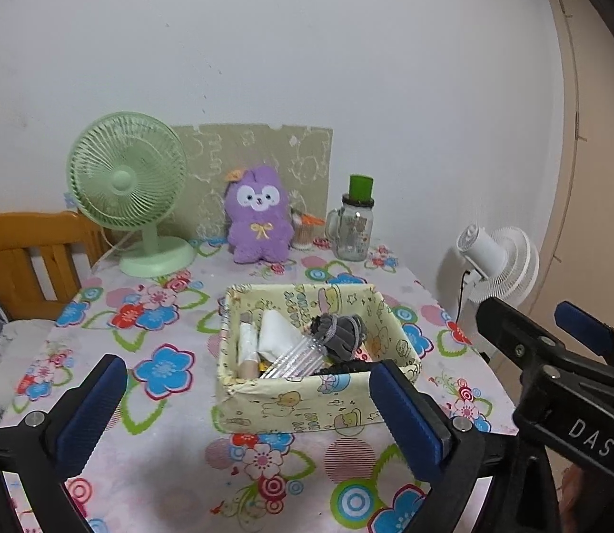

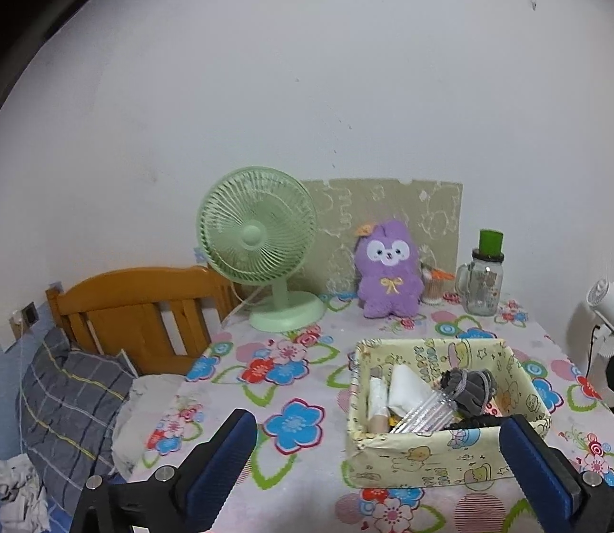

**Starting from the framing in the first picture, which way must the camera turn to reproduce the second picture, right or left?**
left

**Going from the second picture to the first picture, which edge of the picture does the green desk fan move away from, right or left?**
right

